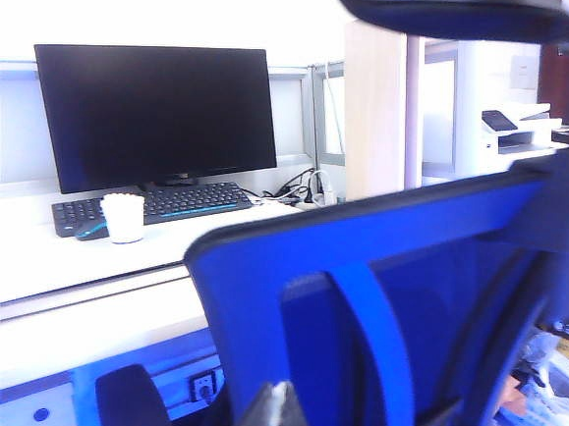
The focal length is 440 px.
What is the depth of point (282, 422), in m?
0.082
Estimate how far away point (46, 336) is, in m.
0.669
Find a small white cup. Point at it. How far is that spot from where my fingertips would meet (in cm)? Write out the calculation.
Where the fingertips would meet: at (279, 392), depth ~ 9.5 cm
Small white cup: at (123, 208), depth ~ 87.4 cm
Forward = object depth - fingertip depth = 87.4 - 9.5 = 77.9 cm
Right of the fingertips ~ -38.0 cm
Down from the fingertips ~ -4.9 cm
Straight-line distance = sqrt(forward**2 + right**2 + down**2) = sqrt(77.9**2 + (-38.0)**2 + (-4.9)**2) = 86.8 cm
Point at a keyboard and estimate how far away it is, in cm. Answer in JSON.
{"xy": [171, 203], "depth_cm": 114.1}
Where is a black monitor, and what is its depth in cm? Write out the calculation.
Pixel: (139, 114)
Opposite edges: (48, 119), (270, 93)
Apparent span = sqrt((270 - 48)**2 + (119 - 93)**2) = 224 px
Real span ~ 55.4 cm
Distance from the camera = focal length * real span / apparent span = 440 * 55.4 / 224 = 108.8 cm
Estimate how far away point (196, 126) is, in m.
1.205
